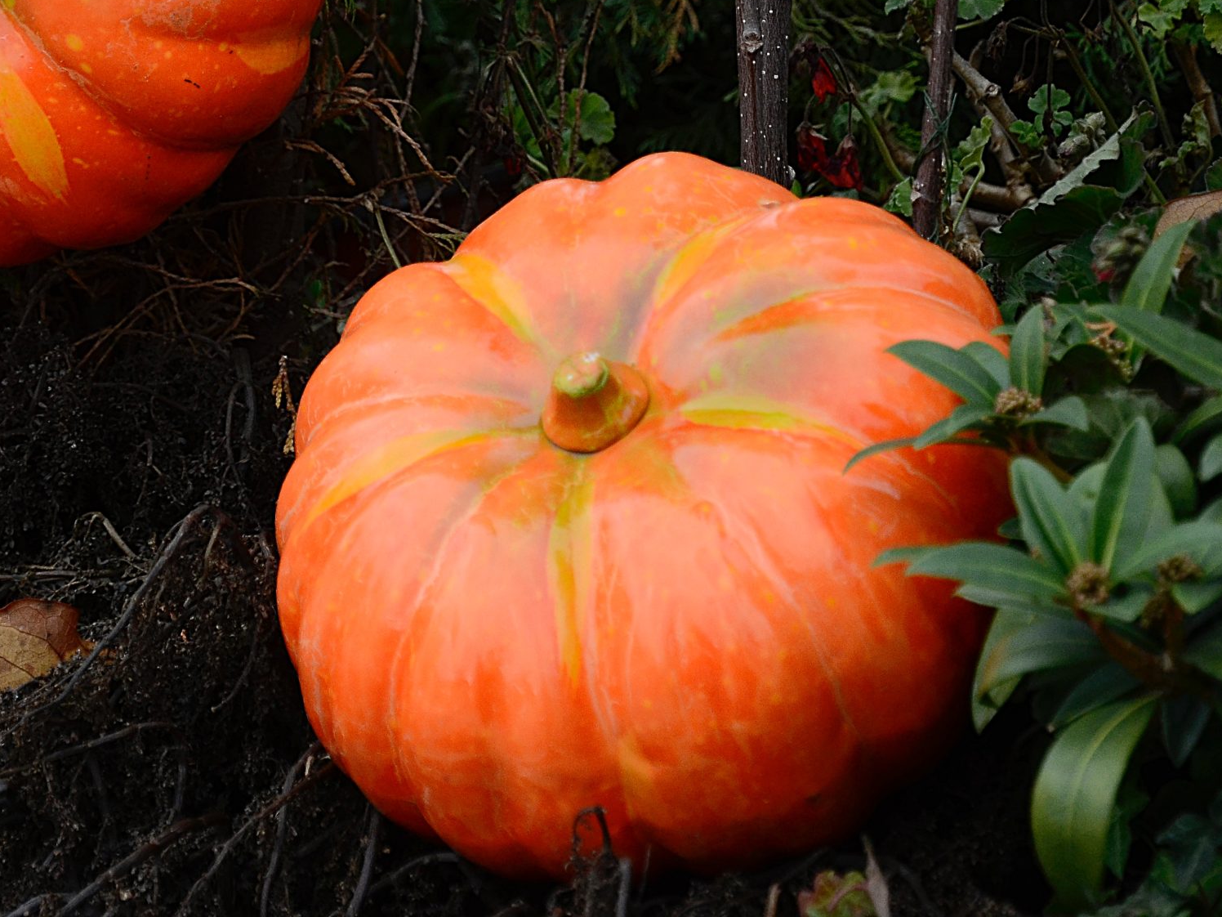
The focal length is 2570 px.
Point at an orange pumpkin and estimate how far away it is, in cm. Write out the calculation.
Location: (635, 524)
Edge pixels: (372, 794), (917, 241)
Span in pixels = sqrt((917 - 372)**2 + (794 - 241)**2) = 776 px
Actual span ~ 31.9 cm
Depth = focal length * actual span / span in pixels = 2570 * 31.9 / 776 = 105.6 cm
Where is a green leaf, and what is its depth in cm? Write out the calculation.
Location: (1085, 794)
Edge pixels: (1055, 892), (1114, 704)
Span in pixels = sqrt((1114 - 1055)**2 + (892 - 704)**2) = 197 px
Actual span ~ 6.8 cm
Depth = focal length * actual span / span in pixels = 2570 * 6.8 / 197 = 88.7 cm
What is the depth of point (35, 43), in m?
1.350
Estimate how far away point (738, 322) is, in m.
1.100
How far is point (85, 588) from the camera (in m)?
1.274
